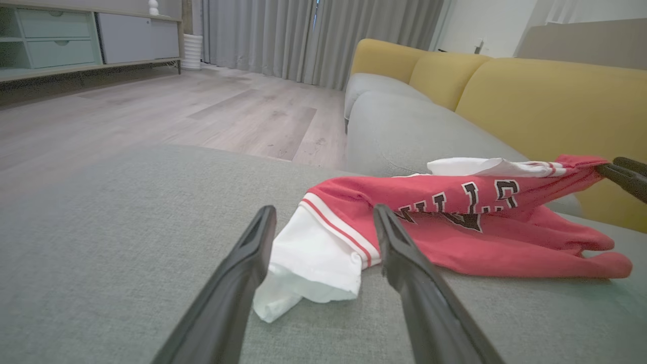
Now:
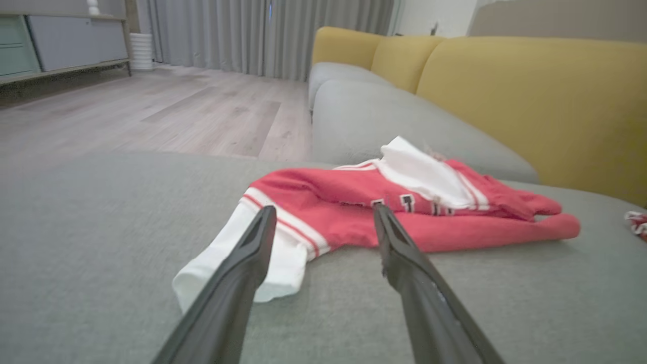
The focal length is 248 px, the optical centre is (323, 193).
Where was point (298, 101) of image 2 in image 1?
[334, 110]
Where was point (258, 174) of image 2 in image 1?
[308, 180]
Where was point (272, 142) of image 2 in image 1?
[306, 147]
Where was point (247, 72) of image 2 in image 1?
[287, 77]
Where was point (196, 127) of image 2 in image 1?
[236, 127]
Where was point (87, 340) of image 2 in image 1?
[168, 316]
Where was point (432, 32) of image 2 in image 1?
[477, 51]
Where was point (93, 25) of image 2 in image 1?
[152, 24]
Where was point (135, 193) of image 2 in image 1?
[200, 187]
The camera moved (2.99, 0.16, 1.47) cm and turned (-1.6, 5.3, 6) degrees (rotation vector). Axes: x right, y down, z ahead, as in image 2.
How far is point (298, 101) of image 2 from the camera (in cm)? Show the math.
In image 1: (334, 110)
Lens distortion: small
Without the rotation = (334, 110) rotated by (1.6, -5.3, -6) degrees = (302, 103)
Shift in x = 302 − 298 = 4 px, too small to triangulate
Depth ≈ 231.0 cm
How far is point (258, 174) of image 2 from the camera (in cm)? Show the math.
In image 1: (308, 180)
Lens distortion: small
Without the rotation = (308, 180) rotated by (1.6, -5.3, -6) degrees = (283, 176)
Shift in x = 283 − 258 = 25 px
Pixels from centre = 283 − 323 = -40 px
Depth = (focal length × move right − pixels from centre × move ahead) / shift = (248 × 2.99 − (-40) × 1.47) / 25 = (741.52 − (-58.8)) / 25 = 800.32 / 25 = 32.0 cm
